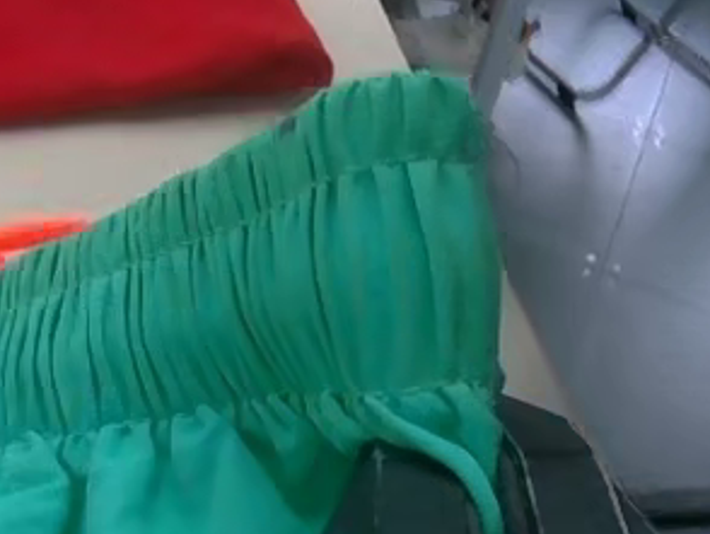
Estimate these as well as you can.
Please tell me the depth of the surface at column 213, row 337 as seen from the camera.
~100 mm
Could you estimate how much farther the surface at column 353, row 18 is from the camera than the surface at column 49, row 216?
~109 mm
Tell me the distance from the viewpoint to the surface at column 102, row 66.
~284 mm
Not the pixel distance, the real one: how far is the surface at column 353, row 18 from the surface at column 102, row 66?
~111 mm
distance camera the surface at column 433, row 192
~89 mm
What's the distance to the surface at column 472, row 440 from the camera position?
~79 mm
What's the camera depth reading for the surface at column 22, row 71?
~278 mm
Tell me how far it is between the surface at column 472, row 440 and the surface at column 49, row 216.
~197 mm
